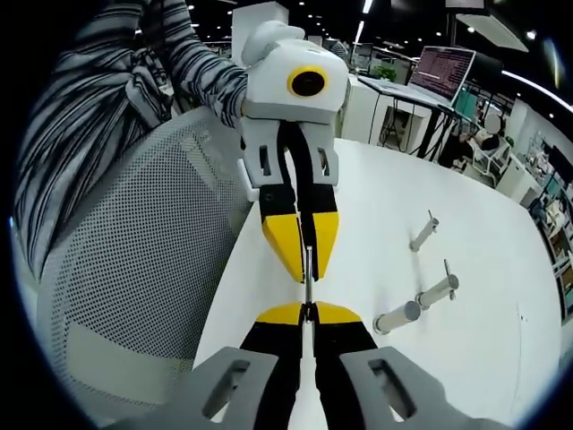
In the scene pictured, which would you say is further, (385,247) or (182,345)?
(385,247)

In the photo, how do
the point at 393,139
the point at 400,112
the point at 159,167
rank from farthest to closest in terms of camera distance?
the point at 393,139 > the point at 400,112 > the point at 159,167

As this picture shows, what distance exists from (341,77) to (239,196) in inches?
9.65

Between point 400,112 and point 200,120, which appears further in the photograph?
point 400,112

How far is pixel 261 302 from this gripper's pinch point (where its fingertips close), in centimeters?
8.9

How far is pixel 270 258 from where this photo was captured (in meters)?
0.23

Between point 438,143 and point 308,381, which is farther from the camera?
point 438,143

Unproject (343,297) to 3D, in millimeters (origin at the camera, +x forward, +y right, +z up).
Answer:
(203, 53, -91)

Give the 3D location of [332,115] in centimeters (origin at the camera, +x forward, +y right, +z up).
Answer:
(14.1, 3.0, 8.8)

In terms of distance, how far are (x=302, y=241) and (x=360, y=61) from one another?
4.33 meters

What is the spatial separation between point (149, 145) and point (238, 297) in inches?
8.15

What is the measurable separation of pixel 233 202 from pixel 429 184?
0.43 m

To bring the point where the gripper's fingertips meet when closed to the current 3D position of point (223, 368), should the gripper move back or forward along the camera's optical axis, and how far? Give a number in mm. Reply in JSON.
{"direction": "back", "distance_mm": 81}

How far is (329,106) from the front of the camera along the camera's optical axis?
0.424ft

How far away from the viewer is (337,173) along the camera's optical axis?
147 millimetres

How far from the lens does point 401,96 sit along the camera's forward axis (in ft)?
1.19

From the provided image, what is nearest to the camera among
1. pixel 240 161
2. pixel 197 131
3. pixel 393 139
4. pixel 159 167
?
pixel 240 161

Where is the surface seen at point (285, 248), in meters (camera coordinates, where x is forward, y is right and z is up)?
(0.118, -0.008, -0.018)

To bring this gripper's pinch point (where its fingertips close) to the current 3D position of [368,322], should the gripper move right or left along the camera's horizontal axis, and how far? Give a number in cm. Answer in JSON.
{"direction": "right", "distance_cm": 7.7}

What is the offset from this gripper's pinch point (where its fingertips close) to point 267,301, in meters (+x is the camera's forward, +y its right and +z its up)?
(0.072, -0.038, -0.030)

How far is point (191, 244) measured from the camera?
21.4 centimetres

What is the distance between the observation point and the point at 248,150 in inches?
5.06

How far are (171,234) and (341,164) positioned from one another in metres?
0.34

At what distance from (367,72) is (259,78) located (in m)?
4.03

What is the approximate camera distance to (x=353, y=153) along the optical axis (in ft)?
1.39

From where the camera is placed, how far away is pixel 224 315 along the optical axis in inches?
7.16

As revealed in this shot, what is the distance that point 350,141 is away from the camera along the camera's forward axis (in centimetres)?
46.7
